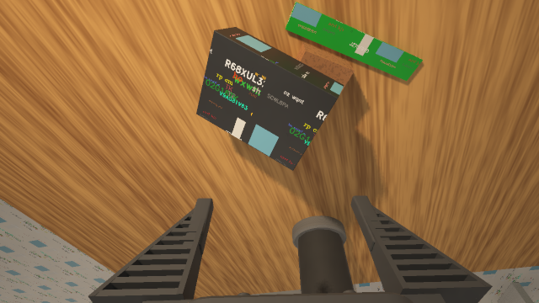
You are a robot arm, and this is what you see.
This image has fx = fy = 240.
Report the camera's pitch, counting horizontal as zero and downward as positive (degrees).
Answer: 50°
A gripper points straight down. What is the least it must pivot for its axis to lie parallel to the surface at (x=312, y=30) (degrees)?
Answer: 90°
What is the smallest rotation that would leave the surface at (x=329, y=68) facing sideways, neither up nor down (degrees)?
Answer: 90°
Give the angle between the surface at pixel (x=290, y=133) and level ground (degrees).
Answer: 22°
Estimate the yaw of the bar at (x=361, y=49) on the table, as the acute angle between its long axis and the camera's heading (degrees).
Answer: 70°
